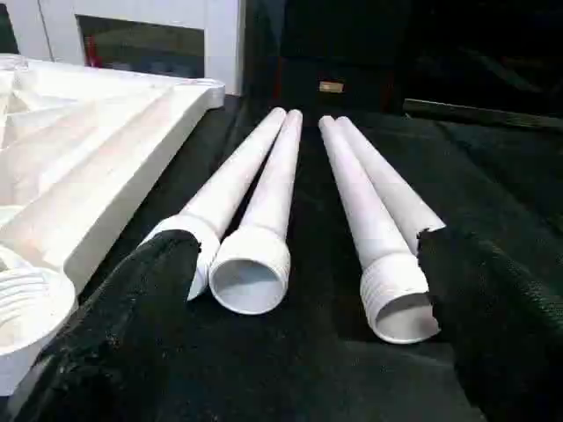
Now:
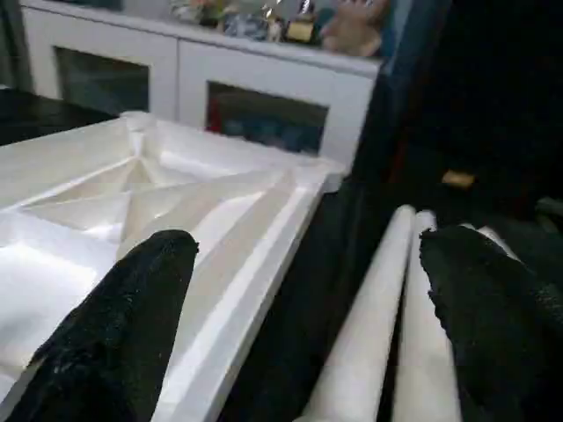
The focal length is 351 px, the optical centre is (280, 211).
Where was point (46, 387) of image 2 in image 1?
on the gripper
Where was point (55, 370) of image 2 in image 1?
on the gripper
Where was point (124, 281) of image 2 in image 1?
on the gripper
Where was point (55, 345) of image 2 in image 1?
on the gripper
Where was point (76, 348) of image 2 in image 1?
on the gripper
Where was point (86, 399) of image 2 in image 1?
on the gripper
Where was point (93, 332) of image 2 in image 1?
on the gripper
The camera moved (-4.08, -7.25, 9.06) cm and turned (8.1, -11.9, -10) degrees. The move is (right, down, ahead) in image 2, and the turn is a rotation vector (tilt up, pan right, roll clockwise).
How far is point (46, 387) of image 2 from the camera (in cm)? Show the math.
Same point in image 1: it moves with the camera, so can't triangulate
Estimated depth ≈ 5.2 cm
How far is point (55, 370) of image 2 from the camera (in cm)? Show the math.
Same point in image 1: it moves with the camera, so can't triangulate
Estimated depth ≈ 5.4 cm
